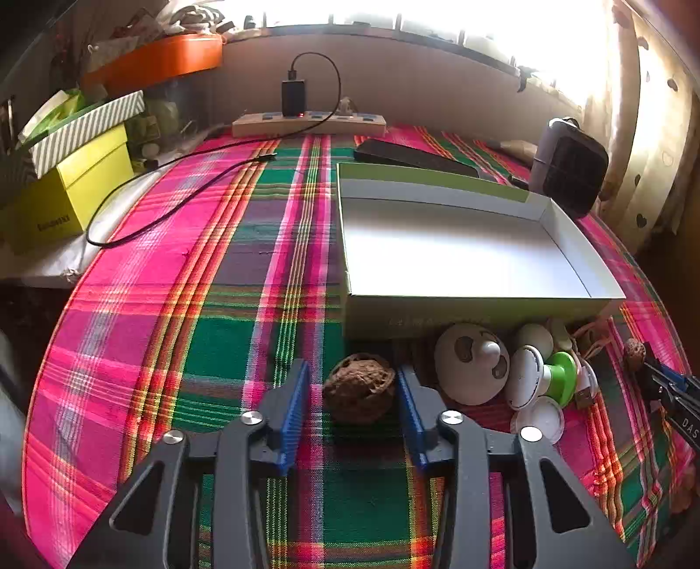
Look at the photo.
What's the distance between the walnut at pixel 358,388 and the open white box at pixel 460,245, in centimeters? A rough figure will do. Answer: ~15 centimeters
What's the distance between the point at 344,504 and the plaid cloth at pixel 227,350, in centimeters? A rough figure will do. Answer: ~10 centimeters
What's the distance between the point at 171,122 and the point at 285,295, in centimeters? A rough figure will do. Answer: ~43 centimeters
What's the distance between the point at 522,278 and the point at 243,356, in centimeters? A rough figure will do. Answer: ~21 centimeters
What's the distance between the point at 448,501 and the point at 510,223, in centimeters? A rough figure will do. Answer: ~27 centimeters
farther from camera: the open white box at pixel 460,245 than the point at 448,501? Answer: yep
